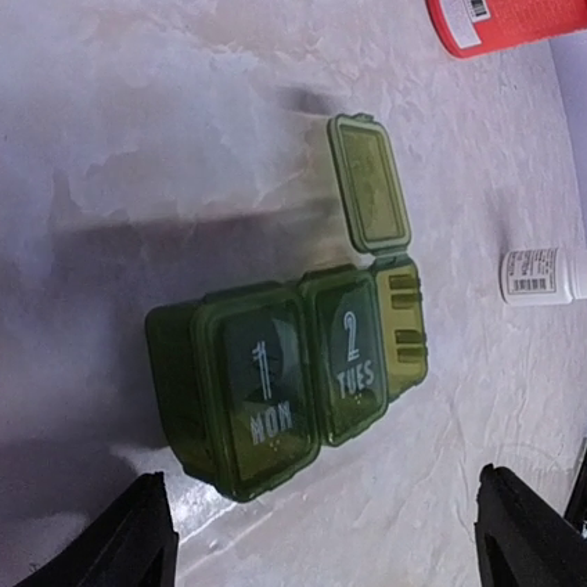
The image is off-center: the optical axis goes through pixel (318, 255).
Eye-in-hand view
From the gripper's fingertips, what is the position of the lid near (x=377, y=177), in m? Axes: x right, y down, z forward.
(0.016, -0.073, 0.046)
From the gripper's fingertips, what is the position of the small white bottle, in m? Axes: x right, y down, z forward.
(0.133, -0.039, 0.164)
